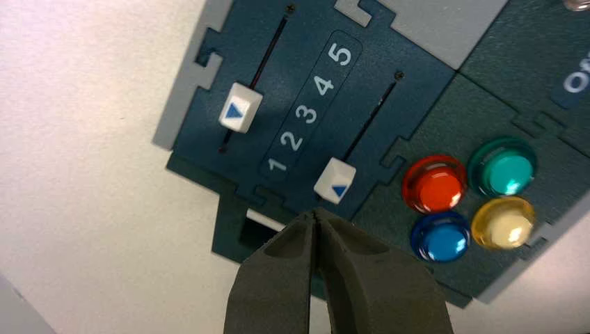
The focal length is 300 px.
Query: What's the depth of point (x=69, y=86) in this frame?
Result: Estimated at 22.6cm.
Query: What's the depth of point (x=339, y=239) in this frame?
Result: Estimated at 9.7cm.
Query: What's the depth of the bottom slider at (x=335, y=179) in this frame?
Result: Estimated at 14.1cm.
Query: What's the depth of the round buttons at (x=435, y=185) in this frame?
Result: Estimated at 14.9cm.
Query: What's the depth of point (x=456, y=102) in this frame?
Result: Estimated at 14.1cm.
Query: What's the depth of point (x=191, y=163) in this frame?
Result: Estimated at 15.3cm.
